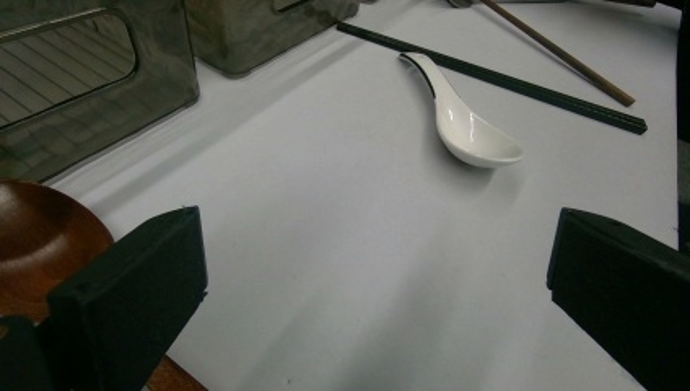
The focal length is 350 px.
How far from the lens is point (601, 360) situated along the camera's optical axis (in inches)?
5.73

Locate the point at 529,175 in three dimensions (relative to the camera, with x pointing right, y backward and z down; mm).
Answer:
(111, -211, -12)

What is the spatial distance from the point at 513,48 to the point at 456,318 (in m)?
0.27

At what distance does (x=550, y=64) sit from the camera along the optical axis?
0.993 feet

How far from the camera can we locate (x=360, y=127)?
0.21 metres

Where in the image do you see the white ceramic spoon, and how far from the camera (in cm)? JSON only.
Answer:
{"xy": [464, 123], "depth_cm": 21.2}

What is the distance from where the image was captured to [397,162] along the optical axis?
20.2 centimetres

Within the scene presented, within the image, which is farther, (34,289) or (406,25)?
(406,25)

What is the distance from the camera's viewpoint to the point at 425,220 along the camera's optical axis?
178mm

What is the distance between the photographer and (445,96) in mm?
222

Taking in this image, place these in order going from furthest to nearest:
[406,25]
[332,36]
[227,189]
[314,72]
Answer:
1. [406,25]
2. [332,36]
3. [314,72]
4. [227,189]

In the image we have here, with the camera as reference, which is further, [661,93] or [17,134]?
[661,93]

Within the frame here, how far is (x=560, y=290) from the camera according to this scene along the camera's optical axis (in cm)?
8.3

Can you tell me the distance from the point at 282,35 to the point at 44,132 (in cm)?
14.8

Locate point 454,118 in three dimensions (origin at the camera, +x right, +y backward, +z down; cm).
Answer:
(6.6, -21.2, -4.7)

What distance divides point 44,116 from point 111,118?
1.08 inches

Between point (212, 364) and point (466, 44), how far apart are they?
0.30 m

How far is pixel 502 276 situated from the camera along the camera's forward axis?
0.540 ft
